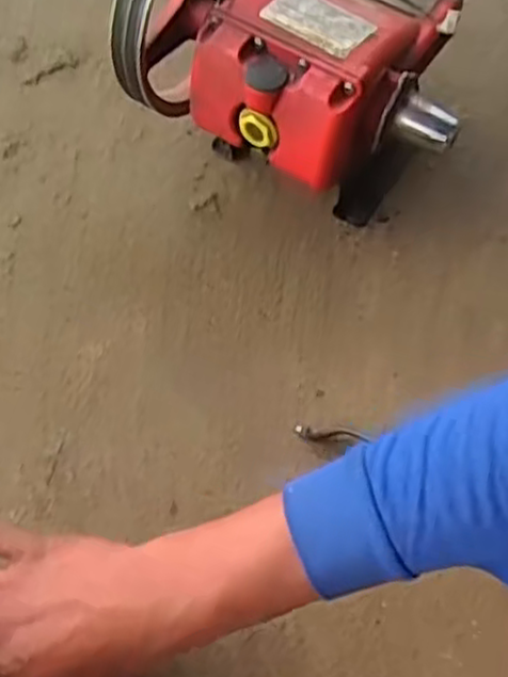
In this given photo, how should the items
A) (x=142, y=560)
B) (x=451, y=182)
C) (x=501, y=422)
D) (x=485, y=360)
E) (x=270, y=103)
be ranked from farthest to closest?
1. (x=451, y=182)
2. (x=485, y=360)
3. (x=270, y=103)
4. (x=142, y=560)
5. (x=501, y=422)

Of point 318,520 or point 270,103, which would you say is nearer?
point 318,520

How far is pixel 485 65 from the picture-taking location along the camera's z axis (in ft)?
2.835

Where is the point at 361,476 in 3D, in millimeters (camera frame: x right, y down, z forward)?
(54, 69, 391)

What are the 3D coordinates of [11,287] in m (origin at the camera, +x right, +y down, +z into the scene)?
(-0.215, -0.046, 0.692)

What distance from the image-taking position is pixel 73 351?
0.661 meters

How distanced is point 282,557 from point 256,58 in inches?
14.87

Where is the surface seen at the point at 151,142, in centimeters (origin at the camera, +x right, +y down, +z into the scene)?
(-10.3, -19.6, 77.4)

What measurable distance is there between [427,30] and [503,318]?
0.255m

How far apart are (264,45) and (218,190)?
7.03 inches

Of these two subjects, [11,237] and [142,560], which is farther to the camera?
[11,237]

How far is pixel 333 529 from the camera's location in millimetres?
384

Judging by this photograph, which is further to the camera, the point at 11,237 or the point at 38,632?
the point at 11,237

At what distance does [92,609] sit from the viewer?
407 millimetres

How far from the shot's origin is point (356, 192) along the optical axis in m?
0.701

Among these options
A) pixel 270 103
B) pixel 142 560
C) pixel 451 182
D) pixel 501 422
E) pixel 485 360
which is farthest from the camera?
pixel 451 182

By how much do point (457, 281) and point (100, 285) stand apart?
32.0 centimetres

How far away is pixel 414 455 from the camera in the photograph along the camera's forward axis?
37.4 cm

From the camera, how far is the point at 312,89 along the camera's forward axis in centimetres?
57.3

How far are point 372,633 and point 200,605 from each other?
213 mm

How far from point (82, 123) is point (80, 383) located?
290 millimetres

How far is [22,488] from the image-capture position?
610 mm

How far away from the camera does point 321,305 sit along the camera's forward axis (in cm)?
68.3
